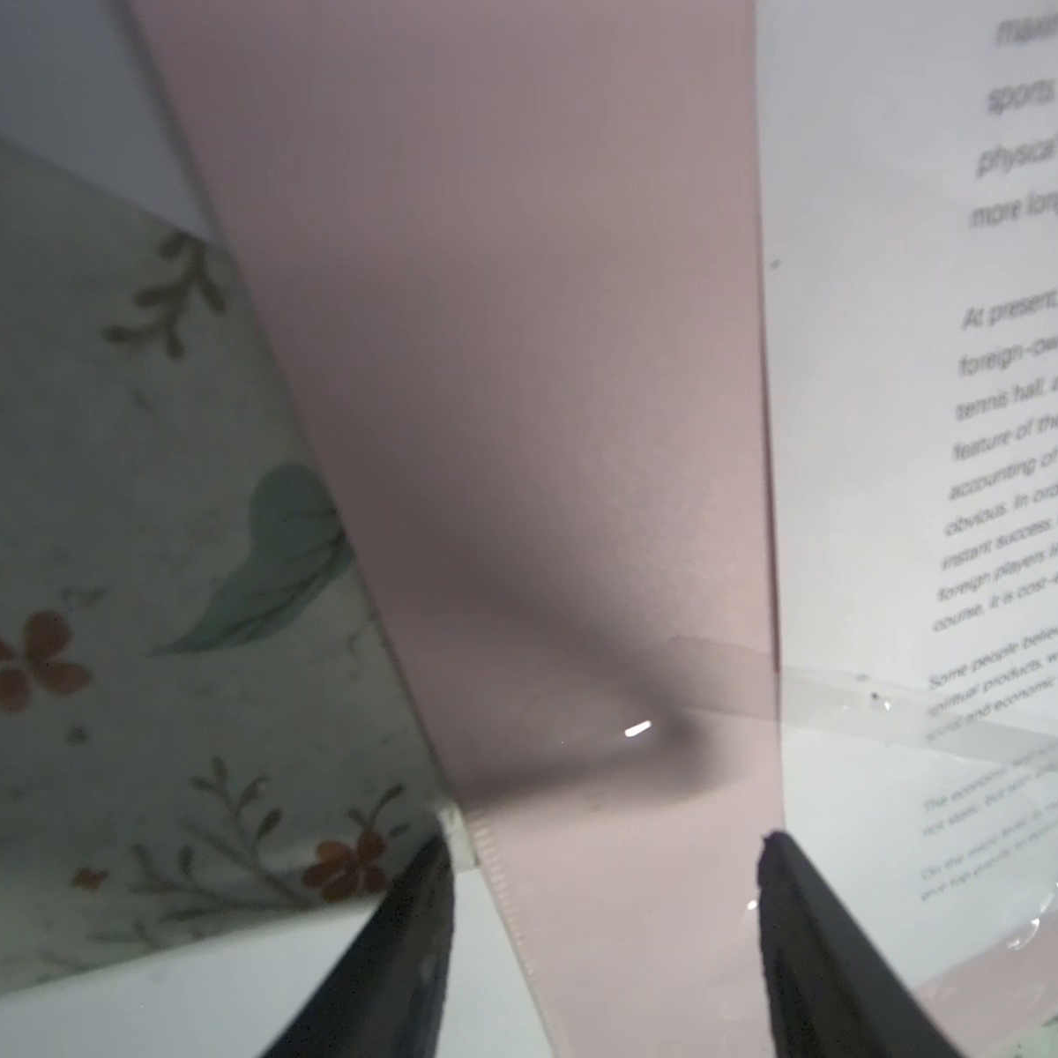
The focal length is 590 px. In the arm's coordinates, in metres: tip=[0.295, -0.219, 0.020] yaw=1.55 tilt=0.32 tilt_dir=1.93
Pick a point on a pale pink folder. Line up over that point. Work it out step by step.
Pale pink folder: pixel (477, 174)
Where the gripper would land: (583, 826)
Error right in the picture ≈ -0.012 m
Error up in the picture ≈ 0.092 m
Picture right, in the arm's axes = (cos(yaw), sin(yaw)) = (cos(1.55), sin(1.55)) = (0.021, 1.000)
Picture up, in the arm's axes = (-sin(yaw), cos(yaw)) = (-1.000, 0.021)
Move = error right × picture right + error up × picture up = -0.012 × (0.021, 1.000) + 0.092 × (-1.000, 0.021) = (-0.092, -0.010) m
Goal = tip + move = (0.295, -0.219) + (-0.092, -0.010) = (0.203, -0.229) m
Length of the move = √((-0.092)² + (-0.010)²) = 0.093 m
Lined up before the move (within 0.02 m)? 0.093 ≥ 0.02, so no
